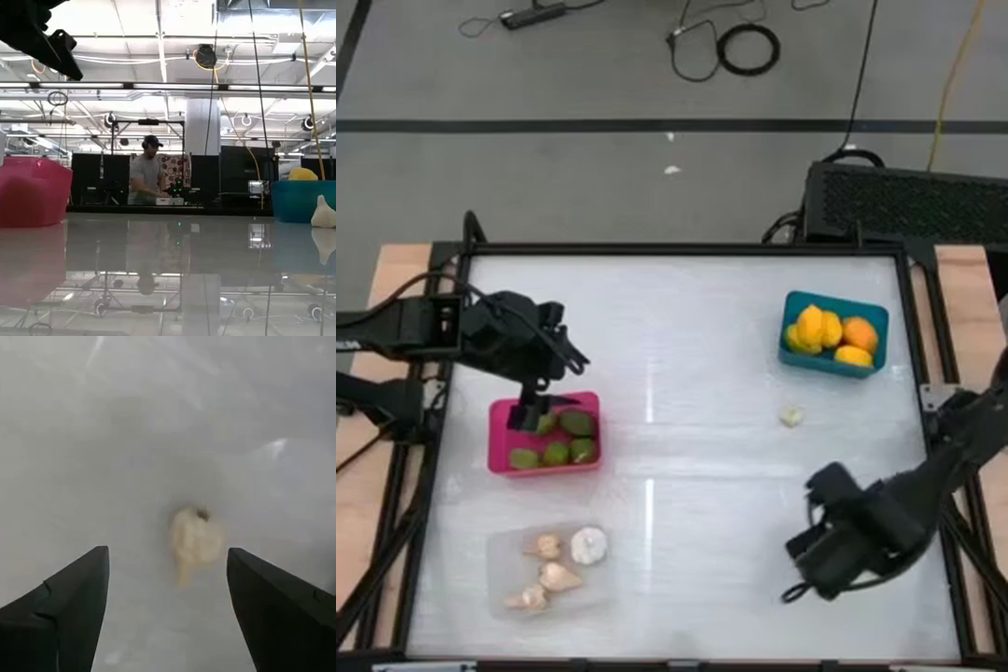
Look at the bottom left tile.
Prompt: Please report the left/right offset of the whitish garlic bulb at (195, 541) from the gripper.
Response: right: 2.4cm

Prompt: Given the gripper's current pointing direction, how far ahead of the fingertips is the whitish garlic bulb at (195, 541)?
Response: roughly 8.0cm

